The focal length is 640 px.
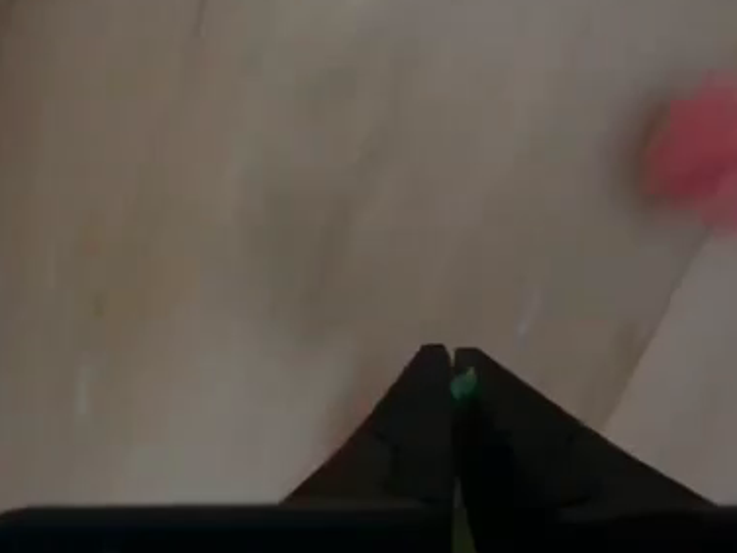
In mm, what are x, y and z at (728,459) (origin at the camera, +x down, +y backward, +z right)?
(45, -153, 89)

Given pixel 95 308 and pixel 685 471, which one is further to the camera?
pixel 685 471

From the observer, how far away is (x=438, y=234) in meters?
0.13

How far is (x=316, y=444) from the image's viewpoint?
0.457 feet

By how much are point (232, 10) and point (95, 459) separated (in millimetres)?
94

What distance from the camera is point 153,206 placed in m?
0.12

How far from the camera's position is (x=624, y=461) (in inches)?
2.57

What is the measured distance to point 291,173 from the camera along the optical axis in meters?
0.12

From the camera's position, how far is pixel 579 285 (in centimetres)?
13.7

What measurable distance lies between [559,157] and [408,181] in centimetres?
3.2

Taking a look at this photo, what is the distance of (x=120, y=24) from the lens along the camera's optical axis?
11.4cm

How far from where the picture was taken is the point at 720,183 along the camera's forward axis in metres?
0.13

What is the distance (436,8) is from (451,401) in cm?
7.6

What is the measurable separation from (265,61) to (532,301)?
73 mm

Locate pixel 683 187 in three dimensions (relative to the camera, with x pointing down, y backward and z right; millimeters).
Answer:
(-19, -133, 68)

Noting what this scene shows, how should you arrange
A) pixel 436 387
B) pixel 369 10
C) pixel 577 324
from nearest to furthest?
pixel 436 387 → pixel 369 10 → pixel 577 324

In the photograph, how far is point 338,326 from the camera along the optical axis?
0.13 m

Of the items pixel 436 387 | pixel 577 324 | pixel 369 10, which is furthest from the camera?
pixel 577 324

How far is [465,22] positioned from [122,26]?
0.06 metres

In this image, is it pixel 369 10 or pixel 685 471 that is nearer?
pixel 369 10

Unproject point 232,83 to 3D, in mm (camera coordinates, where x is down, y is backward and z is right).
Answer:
(-36, -119, -25)

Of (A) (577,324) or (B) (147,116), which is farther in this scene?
(A) (577,324)

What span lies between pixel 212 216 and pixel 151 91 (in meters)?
0.03
